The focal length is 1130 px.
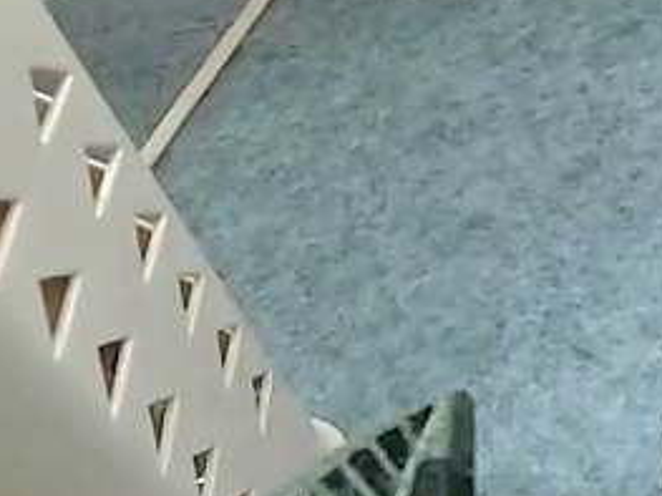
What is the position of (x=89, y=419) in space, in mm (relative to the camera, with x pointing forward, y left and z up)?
(176, 34, -25)

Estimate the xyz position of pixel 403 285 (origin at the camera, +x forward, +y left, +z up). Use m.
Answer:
(0.302, -0.019, -0.010)

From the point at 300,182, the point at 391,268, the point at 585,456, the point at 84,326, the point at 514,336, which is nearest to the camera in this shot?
the point at 84,326

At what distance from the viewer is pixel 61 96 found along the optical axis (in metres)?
0.18

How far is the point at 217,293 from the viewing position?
223 mm

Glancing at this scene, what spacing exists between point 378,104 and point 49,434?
20.6 cm

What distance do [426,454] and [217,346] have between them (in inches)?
3.87

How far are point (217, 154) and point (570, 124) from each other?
0.11 m

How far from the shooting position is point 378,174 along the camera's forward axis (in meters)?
0.34

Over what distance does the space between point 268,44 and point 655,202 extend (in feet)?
0.54

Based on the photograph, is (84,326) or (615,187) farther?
(615,187)

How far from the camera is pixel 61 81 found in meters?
0.18

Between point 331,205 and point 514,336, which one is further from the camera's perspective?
point 331,205

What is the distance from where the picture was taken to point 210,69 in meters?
0.40

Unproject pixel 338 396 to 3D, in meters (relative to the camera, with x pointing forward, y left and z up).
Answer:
(0.286, -0.002, -0.037)

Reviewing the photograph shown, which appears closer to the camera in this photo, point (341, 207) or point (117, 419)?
point (117, 419)

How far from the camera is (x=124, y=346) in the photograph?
18.9cm

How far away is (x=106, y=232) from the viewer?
0.19 metres

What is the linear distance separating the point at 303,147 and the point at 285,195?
0.02 meters

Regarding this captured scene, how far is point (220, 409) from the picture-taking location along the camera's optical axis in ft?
0.71

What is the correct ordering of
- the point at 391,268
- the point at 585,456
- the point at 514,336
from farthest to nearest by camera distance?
the point at 391,268
the point at 514,336
the point at 585,456

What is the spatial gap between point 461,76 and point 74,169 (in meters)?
0.19

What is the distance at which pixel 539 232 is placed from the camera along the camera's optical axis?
0.976ft
